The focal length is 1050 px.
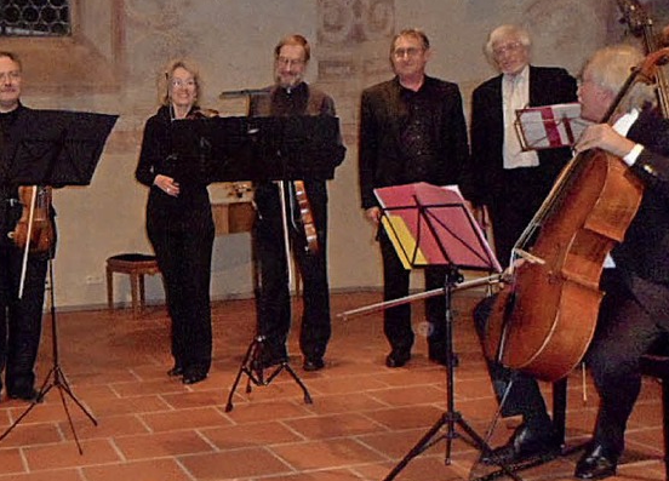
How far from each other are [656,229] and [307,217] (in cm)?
192

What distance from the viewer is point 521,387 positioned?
3.96 metres

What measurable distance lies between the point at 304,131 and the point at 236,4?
438 centimetres

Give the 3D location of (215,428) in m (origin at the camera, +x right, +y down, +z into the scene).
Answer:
(-0.52, 0.82, 4.58)

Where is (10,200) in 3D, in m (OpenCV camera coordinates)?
(-1.51, -0.19, 4.88)

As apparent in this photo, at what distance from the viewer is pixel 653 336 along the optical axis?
12.0 ft

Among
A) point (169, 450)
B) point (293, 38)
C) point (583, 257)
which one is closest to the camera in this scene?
point (583, 257)

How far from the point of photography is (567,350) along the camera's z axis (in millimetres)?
3446

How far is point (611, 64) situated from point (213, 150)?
5.78 ft

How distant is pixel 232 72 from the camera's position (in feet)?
28.6

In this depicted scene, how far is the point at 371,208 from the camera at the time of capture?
5541 mm

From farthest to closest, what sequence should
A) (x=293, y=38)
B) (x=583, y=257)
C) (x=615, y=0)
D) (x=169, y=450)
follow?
(x=615, y=0), (x=293, y=38), (x=169, y=450), (x=583, y=257)

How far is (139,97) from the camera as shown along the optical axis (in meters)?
8.55

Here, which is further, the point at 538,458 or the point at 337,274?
the point at 337,274

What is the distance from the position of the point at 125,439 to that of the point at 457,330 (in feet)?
10.2

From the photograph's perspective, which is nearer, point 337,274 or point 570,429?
point 570,429

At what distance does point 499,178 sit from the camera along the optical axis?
5.39 metres

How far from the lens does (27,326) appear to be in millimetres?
5107

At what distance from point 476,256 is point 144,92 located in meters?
5.55

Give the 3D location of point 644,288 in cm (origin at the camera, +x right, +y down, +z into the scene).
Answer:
(108, 17, 368)

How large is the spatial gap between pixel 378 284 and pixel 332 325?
75.5 inches

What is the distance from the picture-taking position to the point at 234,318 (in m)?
7.84

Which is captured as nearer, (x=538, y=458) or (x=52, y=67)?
(x=538, y=458)
